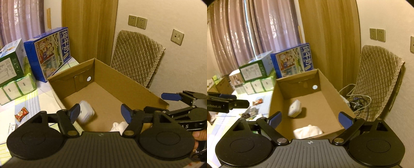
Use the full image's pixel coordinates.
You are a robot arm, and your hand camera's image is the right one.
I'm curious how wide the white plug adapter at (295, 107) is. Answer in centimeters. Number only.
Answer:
7
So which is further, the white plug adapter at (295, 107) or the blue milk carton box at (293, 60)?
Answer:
blue milk carton box
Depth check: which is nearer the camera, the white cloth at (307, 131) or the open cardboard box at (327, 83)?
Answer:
white cloth
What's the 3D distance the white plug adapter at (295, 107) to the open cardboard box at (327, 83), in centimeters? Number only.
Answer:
16
